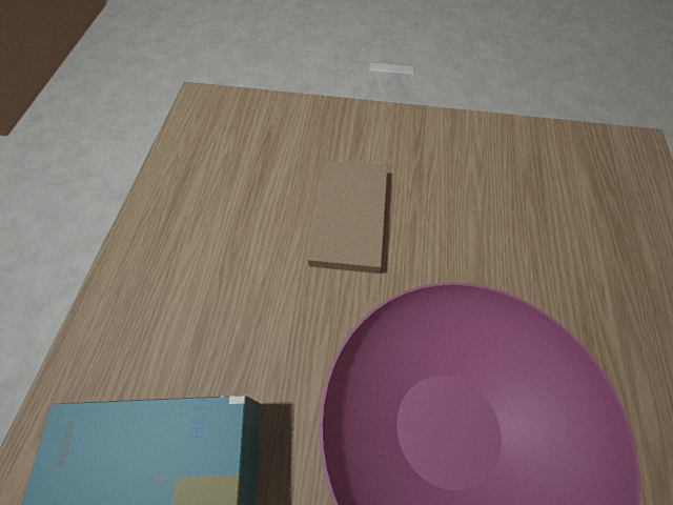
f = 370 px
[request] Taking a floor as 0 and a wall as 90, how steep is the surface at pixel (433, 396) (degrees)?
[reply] ~0 deg
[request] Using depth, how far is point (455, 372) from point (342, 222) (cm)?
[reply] ~17.6 cm
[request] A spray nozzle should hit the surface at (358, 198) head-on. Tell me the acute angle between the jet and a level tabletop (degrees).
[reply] ~90 deg
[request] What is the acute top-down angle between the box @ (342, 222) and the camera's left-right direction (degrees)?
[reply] ~84 deg
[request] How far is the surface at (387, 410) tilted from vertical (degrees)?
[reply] ~55 deg
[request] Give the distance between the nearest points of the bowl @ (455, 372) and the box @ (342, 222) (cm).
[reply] ~6.3 cm
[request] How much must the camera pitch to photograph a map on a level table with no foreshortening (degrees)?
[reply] ~27 deg
